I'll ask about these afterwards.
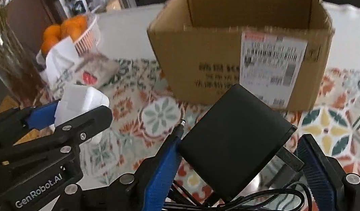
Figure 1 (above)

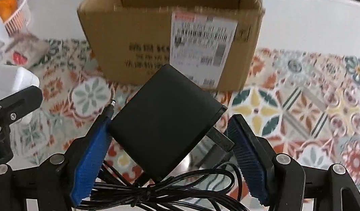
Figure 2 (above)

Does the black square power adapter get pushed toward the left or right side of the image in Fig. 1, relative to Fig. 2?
right
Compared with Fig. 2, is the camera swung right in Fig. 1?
no
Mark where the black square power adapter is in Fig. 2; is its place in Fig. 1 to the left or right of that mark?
right
